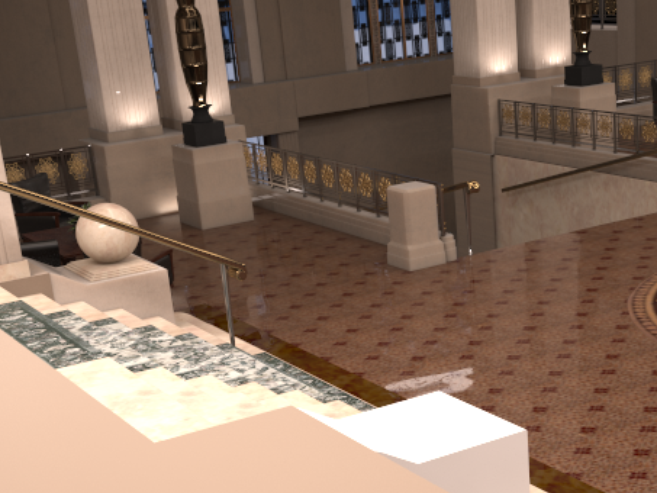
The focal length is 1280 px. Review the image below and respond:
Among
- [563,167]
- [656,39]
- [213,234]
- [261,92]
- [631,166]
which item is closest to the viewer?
[213,234]

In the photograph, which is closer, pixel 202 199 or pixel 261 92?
pixel 202 199

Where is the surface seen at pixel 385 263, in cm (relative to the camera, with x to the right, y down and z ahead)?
(60, 18, 1357)

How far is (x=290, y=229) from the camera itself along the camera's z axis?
1559 centimetres

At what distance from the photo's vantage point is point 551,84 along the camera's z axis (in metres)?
19.9

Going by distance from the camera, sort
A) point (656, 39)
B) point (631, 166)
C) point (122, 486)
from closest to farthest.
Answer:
point (122, 486), point (631, 166), point (656, 39)

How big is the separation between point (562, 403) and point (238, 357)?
8.20ft

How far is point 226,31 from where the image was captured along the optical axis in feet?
83.8

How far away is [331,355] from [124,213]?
2013mm

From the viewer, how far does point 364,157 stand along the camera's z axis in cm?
2699

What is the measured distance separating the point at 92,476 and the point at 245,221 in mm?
10399

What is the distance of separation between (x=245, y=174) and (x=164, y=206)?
1.52 m

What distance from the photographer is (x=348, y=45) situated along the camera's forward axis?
26.2 metres

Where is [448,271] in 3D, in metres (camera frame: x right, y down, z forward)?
(1.21, 0.25, 12.98)

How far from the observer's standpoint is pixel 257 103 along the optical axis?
2497 centimetres

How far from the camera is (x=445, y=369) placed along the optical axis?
10022mm

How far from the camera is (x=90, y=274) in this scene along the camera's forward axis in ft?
34.5

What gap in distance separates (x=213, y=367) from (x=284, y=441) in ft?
8.51

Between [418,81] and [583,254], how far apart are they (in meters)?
13.9

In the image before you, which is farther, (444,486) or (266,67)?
(266,67)

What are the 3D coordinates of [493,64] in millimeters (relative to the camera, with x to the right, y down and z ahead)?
(2490, -2683, 19694)

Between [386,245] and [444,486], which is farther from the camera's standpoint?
[386,245]

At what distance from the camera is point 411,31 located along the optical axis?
2749 centimetres
